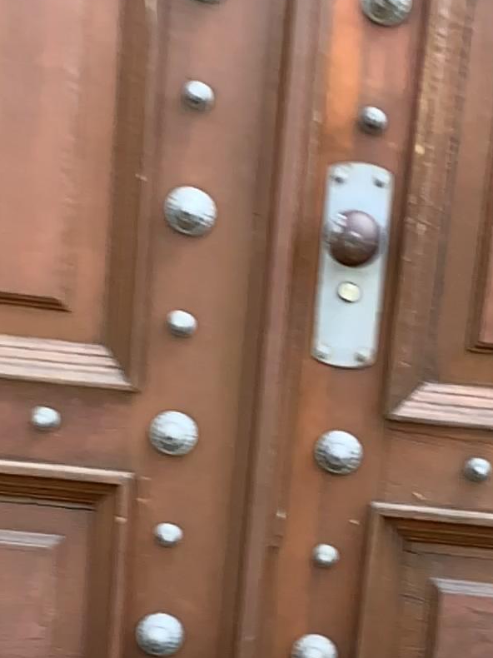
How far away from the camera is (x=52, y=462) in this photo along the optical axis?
1905mm

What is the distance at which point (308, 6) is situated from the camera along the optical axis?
6.01 feet

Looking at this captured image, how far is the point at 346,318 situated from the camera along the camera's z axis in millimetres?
1854

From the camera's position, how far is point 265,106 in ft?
6.06

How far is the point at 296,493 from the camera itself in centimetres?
186

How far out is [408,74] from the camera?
1.82 m

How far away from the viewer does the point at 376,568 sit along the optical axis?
74.1 inches
